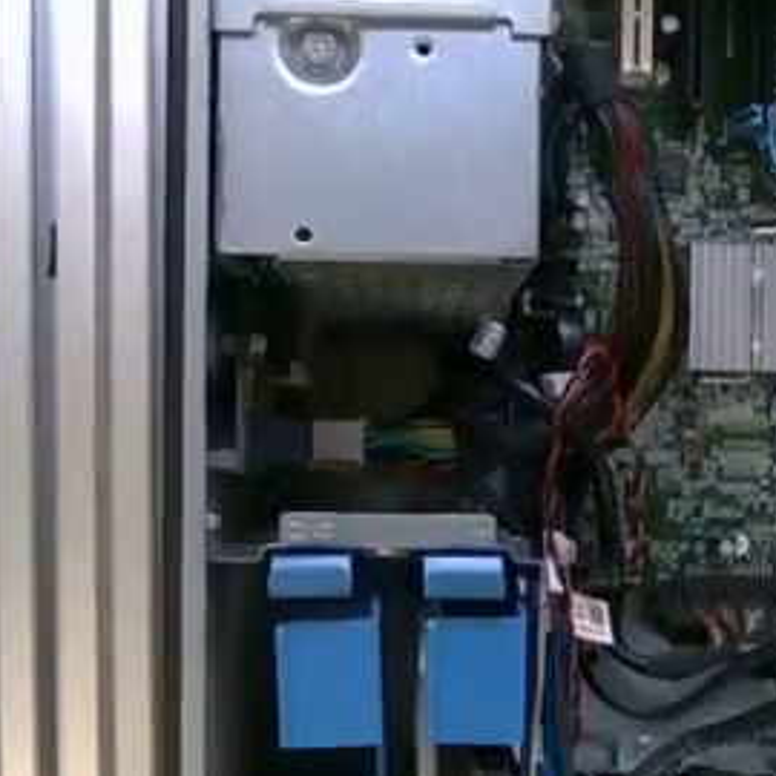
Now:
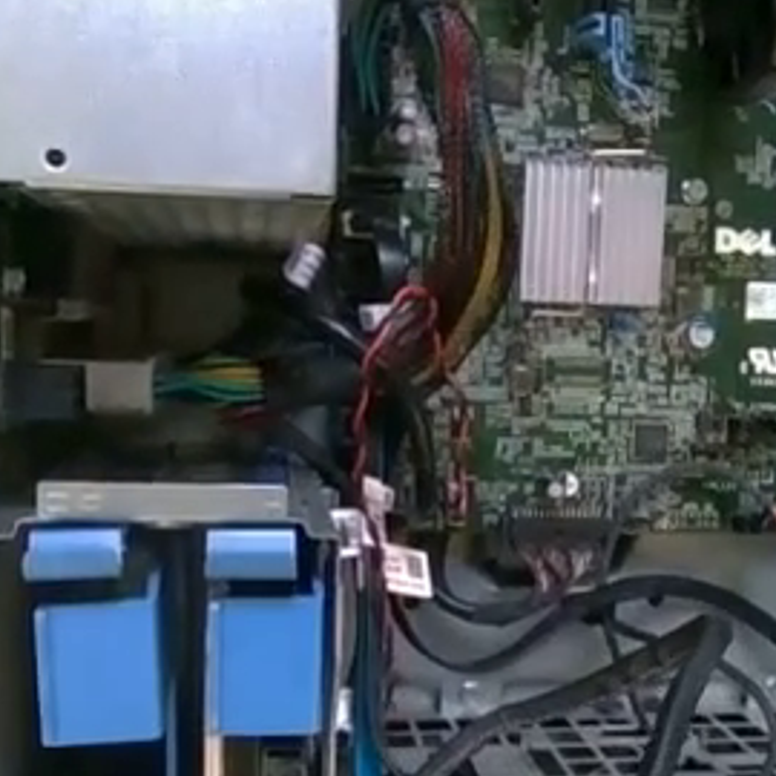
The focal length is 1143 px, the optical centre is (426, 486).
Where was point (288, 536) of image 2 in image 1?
[496, 561]
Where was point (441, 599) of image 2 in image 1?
[619, 652]
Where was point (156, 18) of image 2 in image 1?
[387, 117]
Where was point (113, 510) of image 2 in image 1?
[343, 537]
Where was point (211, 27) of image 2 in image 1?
[432, 122]
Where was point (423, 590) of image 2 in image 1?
[606, 637]
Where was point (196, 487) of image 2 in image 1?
[415, 517]
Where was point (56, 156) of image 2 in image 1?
[303, 233]
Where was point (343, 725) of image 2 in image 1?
[538, 755]
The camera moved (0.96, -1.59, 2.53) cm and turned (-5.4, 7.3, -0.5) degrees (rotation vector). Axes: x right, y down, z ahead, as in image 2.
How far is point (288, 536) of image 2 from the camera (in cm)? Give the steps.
In image 1: (496, 561)
Lens distortion: small
With the camera's turn undone = (496, 561) rotated by (5.4, -7.3, 0.5) degrees = (350, 453)
Shift in y = 453 − 536 = -83 px
Pixels from centre = 453 − 486 = -33 px
Depth = (focal length × move down − pixels from centre × move ahead) ÷ shift = (1143 × (-1.59) − (-33) × 2.53) ÷ (-83) = (-1817.37 − (-83.49)) ÷ (-83) = -1733.88 ÷ (-83) = 20.9 cm
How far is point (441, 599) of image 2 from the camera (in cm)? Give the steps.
In image 1: (619, 652)
Lens distortion: small
With the camera's turn undone = (619, 652) rotated by (5.4, -7.3, 0.5) degrees = (469, 543)
Shift in y = 543 − 599 = -56 px
Pixels from centre = 543 − 486 = 57 px
Depth = (focal length × move down − pixels from centre × move ahead) ÷ shift = (1143 × (-1.59) − 57 × 2.53) ÷ (-56) = (-1817.37 − 144.21) ÷ (-56) = -1961.58 ÷ (-56) = 35.0 cm
